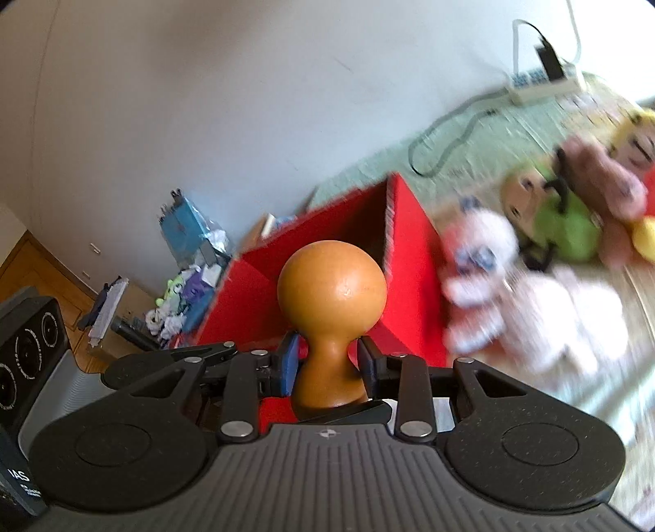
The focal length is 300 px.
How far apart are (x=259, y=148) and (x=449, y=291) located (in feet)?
2.378

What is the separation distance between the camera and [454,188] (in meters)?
0.443

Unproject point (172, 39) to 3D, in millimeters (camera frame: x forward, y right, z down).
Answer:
(567, -420, -607)

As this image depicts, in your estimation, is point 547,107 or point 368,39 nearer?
point 547,107

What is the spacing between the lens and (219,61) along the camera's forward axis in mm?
614

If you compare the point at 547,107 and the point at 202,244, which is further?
the point at 202,244

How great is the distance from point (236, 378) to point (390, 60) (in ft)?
2.268

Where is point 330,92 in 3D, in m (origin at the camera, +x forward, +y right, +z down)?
(0.641, 0.005, -0.409)

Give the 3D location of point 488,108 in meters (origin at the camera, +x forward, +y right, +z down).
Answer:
(0.515, 0.333, -0.329)

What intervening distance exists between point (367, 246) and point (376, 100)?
426mm

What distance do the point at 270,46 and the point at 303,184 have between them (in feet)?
1.331

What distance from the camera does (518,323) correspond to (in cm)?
18.5

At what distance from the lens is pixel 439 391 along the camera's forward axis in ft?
0.286

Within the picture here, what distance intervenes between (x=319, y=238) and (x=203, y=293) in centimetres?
67.7

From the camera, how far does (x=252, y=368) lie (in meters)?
0.088

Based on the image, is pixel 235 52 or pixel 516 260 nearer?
pixel 516 260

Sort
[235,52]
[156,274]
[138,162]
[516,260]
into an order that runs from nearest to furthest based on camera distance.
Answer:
[516,260] → [235,52] → [138,162] → [156,274]

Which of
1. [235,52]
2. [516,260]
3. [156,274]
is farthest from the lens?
[156,274]

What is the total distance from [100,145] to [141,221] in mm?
400

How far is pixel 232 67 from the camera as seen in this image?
0.625 metres

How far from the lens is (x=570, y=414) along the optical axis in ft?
0.161

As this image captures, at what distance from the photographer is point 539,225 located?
0.787ft

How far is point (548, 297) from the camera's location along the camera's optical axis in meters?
0.179
